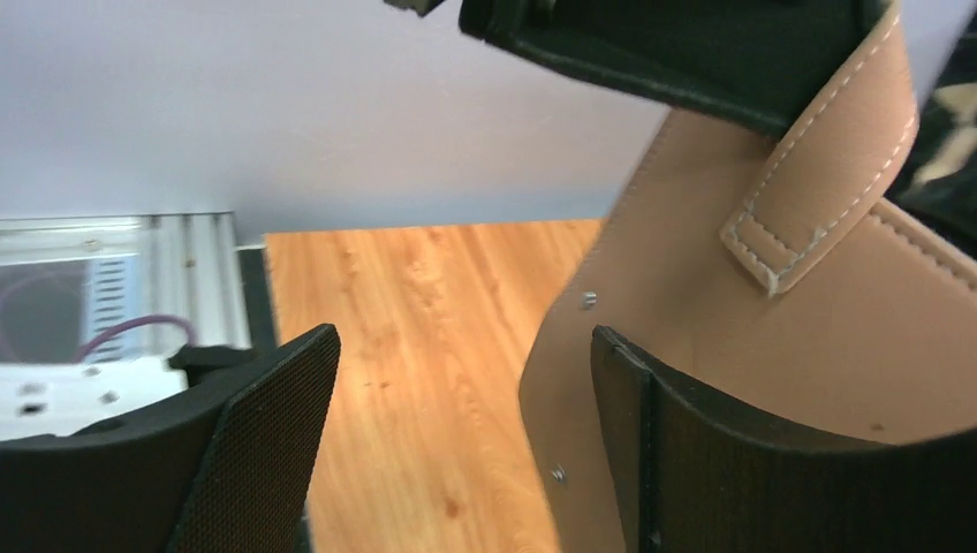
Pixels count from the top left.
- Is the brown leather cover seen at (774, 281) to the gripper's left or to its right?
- Relative to the gripper, the brown leather cover seen at (774, 281) is on the right.
